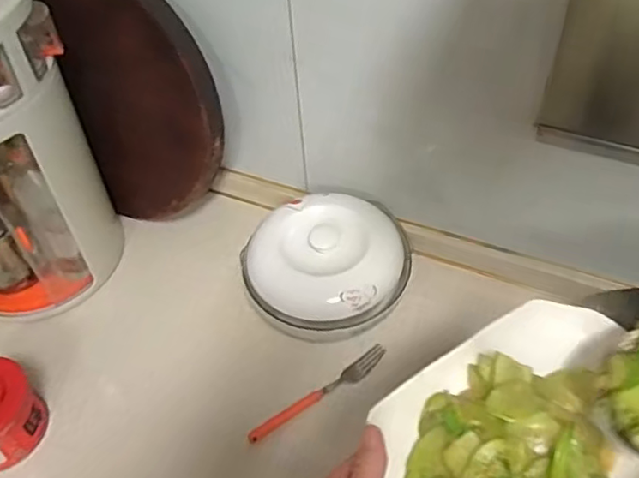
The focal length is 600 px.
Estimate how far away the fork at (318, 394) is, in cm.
74.1
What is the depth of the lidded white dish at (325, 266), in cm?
79.8
